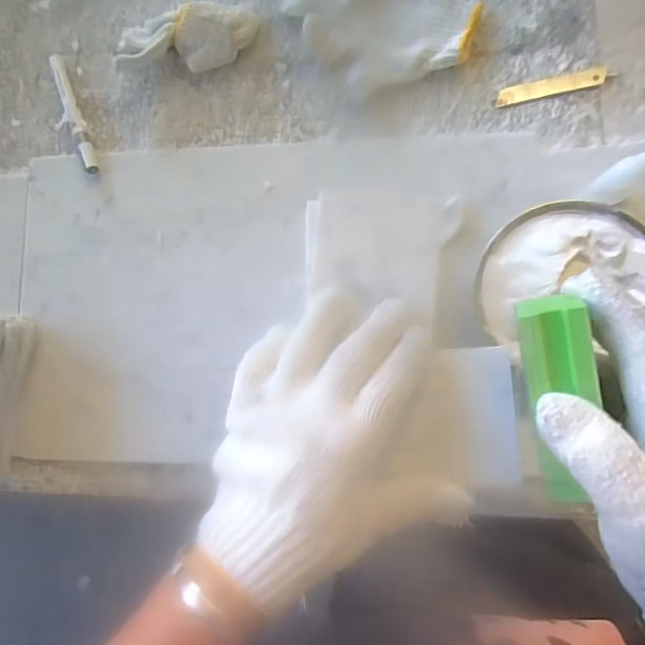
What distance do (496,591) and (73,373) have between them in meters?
0.410

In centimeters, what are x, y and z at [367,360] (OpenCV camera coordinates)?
(2.4, 2.1, 30.0)

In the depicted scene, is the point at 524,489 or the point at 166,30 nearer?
the point at 524,489

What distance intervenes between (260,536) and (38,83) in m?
0.531

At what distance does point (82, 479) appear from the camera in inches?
20.28

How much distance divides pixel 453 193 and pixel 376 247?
0.188m

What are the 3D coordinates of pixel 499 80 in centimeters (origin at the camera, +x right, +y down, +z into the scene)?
(16.2, -22.4, 53.0)

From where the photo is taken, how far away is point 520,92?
525 mm

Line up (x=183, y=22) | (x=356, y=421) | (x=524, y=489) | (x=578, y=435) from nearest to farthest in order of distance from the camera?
(x=578, y=435) → (x=356, y=421) → (x=524, y=489) → (x=183, y=22)

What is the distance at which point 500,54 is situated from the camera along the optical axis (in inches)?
20.97

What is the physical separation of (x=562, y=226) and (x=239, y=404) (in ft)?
1.018

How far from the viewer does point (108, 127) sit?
55.0cm

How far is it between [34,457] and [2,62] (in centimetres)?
41.6

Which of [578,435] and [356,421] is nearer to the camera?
[578,435]

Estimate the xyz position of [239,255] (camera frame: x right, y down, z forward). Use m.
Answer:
(-0.080, -0.064, 0.525)

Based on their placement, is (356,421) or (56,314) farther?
(56,314)

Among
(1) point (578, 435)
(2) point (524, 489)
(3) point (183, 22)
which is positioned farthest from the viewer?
(3) point (183, 22)

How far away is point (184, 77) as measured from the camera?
0.552m

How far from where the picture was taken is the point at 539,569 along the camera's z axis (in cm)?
29.6

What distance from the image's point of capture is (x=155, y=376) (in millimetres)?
523

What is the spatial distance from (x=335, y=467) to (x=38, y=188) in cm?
44.7

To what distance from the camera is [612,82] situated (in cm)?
52.8

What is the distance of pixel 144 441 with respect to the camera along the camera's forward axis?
20.49 inches
